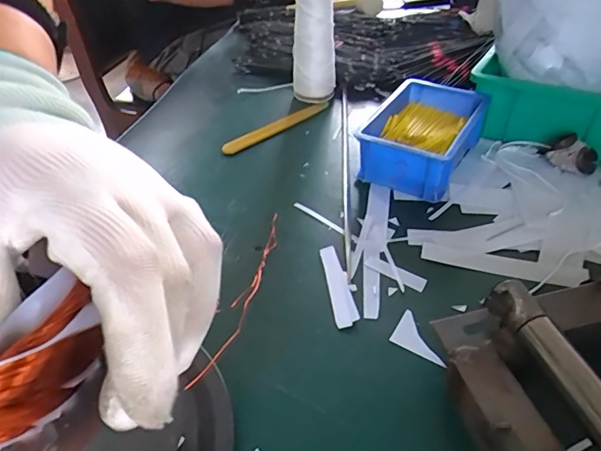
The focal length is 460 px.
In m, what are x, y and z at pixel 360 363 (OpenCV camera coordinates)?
(0.042, 0.096, 0.323)

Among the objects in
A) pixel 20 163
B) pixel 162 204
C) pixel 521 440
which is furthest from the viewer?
pixel 521 440

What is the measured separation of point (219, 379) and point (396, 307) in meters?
0.144

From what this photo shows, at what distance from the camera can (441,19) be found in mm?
750

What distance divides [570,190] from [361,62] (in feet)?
1.093

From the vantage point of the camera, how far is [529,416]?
254 mm

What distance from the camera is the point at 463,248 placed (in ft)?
1.319

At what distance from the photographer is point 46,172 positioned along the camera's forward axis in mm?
156

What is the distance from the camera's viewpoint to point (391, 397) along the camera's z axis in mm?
303

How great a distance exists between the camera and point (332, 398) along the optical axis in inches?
12.03

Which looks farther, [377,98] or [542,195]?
[377,98]

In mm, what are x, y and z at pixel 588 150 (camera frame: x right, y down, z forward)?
(294, -76, 474)

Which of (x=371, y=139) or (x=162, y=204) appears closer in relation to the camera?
(x=162, y=204)

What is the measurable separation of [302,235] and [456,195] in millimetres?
162

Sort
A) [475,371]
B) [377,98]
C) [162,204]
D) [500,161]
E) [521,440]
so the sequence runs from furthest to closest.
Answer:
1. [377,98]
2. [500,161]
3. [475,371]
4. [521,440]
5. [162,204]

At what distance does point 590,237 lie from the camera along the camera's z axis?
15.69 inches

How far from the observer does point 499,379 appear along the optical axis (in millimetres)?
275

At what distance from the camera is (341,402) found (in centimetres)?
30.4

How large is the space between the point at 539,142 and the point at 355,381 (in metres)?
0.373

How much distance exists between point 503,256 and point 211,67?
0.524m

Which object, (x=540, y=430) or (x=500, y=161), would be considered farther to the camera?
(x=500, y=161)

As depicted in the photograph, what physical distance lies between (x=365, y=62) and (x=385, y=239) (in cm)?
34.4

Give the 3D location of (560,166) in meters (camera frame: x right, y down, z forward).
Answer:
(0.267, -0.060, 0.478)
